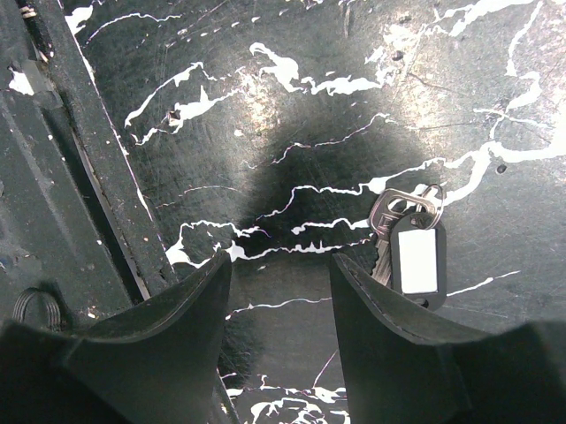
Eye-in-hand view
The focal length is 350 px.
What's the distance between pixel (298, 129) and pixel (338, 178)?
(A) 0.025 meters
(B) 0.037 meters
(A) 0.025 meters
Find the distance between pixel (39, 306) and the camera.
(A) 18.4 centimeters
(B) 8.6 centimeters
(A) 18.4 centimeters
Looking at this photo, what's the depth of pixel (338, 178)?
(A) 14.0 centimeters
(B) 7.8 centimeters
(A) 14.0 centimeters
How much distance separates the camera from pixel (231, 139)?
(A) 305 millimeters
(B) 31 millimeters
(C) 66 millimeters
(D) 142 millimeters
(D) 142 millimeters
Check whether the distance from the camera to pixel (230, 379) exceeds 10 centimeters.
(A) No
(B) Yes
(B) Yes
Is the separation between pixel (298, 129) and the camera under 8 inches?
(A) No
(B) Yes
(B) Yes
